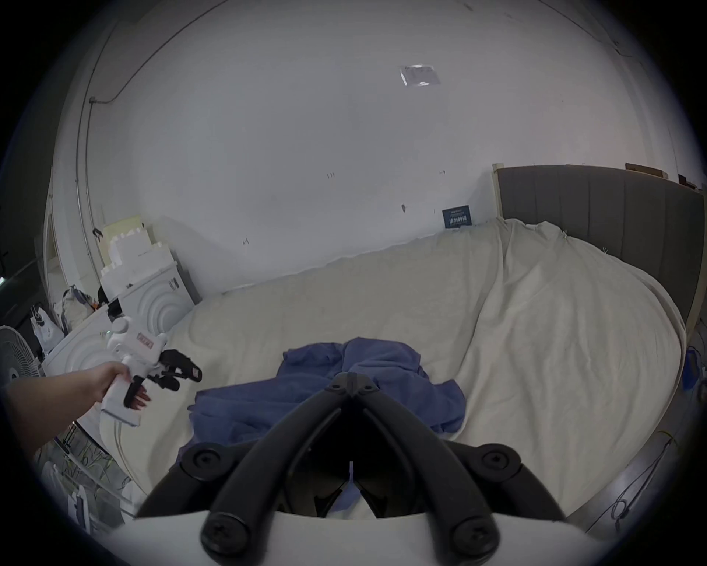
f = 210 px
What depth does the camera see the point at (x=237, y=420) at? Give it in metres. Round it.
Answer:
~0.30 m
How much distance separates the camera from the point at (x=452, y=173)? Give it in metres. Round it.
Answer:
~1.01 m
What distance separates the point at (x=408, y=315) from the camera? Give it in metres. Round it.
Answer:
~0.48 m
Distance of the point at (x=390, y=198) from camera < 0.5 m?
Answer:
No
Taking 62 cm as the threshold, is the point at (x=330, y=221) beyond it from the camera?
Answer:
Yes
